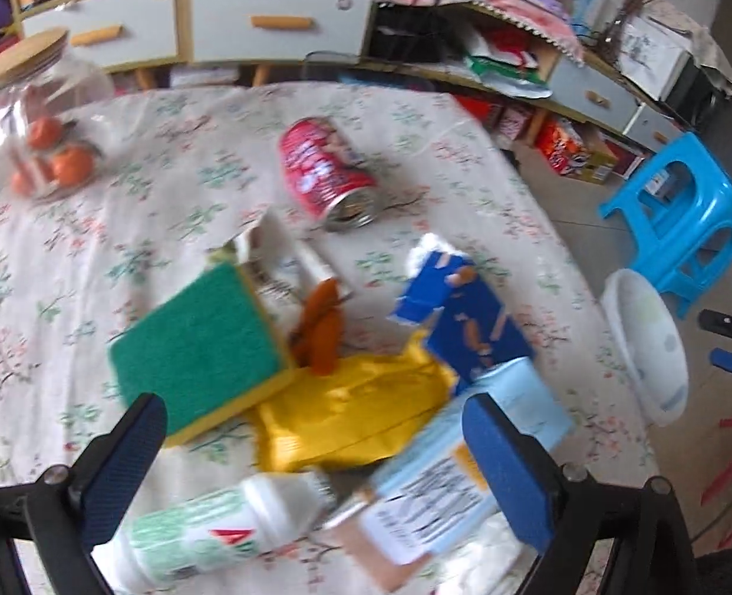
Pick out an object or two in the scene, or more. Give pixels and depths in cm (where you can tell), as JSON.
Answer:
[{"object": "pale blue labelled packet", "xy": [445, 492], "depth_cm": 14.0}, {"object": "yellow wrapper", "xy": [350, 416], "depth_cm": 17.3}, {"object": "red can", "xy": [330, 171], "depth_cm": 22.7}, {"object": "torn blue carton", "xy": [468, 316], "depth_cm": 20.2}, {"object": "green sponge", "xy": [197, 345], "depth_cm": 14.3}, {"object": "glass jar", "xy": [38, 121]}]

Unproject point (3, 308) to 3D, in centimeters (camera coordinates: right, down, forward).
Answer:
(-24.7, 0.8, 15.6)

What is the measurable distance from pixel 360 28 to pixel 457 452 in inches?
30.81

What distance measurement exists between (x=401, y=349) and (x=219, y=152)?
22.0cm

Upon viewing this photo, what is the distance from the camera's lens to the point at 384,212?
281 millimetres

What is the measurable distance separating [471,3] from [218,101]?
67.3cm

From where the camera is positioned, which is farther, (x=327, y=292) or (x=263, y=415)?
(x=327, y=292)

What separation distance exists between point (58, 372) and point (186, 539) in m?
0.129

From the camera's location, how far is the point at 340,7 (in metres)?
0.559

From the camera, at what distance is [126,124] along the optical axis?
0.264 metres

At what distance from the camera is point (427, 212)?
29.4cm

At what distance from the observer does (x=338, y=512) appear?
0.142m

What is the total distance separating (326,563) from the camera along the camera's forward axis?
149 millimetres

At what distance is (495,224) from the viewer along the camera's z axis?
308 millimetres

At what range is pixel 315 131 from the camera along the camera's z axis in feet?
0.801

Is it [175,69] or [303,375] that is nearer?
[303,375]

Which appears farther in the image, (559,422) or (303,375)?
(303,375)

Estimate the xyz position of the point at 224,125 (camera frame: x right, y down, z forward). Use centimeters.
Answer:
(-12.8, -16.3, 29.4)
